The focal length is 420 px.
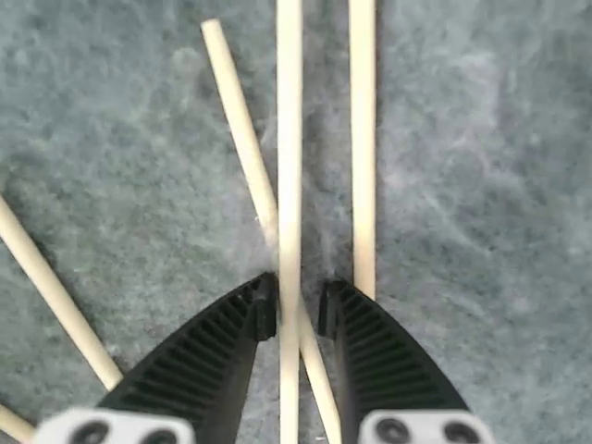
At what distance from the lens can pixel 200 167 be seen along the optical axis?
110 mm

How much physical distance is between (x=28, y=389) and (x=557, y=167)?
171 mm

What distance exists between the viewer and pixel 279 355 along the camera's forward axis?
4.98 inches

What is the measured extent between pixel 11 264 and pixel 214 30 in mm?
87

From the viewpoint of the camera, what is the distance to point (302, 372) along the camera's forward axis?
0.131 m

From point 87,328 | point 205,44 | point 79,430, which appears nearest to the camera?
point 79,430

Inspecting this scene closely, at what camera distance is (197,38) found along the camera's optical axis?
10.1 cm

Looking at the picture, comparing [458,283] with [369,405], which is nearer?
[369,405]

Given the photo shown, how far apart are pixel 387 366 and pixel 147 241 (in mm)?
72

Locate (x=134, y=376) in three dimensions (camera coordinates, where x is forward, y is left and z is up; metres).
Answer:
(0.087, 0.035, -0.032)

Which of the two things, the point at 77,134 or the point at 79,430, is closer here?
the point at 79,430

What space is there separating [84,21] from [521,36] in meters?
0.105

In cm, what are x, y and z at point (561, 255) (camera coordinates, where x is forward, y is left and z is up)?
(11.7, -7.2, -0.9)

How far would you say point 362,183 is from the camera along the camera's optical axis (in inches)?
4.28

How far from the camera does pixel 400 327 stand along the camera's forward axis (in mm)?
102

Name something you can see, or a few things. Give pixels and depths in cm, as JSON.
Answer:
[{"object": "slanted stick", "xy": [236, 129], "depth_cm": 10.5}]

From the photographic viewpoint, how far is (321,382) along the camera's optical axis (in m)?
0.130

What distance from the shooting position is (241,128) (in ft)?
0.345
